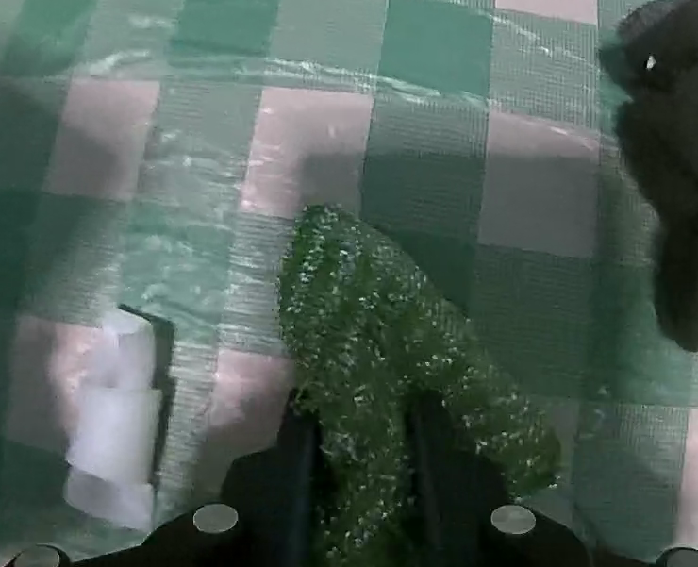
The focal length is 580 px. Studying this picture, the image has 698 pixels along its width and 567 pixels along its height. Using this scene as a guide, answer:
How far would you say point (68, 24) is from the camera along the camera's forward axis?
0.153 m

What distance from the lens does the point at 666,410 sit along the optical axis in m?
0.126

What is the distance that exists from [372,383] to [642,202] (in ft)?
0.275

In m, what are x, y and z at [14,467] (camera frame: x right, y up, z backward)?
(-0.092, -0.051, -0.135)

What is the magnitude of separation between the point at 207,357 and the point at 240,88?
7.1 cm

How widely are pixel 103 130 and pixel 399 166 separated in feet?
0.271

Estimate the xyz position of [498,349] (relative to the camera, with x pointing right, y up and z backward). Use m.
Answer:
(0.035, -0.016, -0.134)

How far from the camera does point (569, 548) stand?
2.79 inches

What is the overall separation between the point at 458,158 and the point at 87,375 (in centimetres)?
10.6

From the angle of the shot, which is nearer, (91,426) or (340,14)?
(91,426)

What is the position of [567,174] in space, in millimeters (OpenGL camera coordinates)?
(55, 27, -138)

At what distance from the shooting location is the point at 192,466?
0.134 m

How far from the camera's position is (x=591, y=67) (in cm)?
14.0

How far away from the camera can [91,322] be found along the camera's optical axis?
0.142m

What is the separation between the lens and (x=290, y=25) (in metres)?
0.149

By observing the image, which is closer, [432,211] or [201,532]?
[201,532]

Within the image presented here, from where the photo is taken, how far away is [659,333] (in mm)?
129

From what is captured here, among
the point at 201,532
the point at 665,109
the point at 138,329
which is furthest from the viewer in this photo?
the point at 138,329

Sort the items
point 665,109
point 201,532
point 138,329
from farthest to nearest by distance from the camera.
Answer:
point 138,329 > point 665,109 > point 201,532

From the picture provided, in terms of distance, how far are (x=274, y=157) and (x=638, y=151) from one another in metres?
0.093

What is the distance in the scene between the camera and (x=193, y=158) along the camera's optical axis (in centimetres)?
14.6

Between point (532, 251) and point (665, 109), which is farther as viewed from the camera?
point (532, 251)

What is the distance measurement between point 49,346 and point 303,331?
0.074 metres
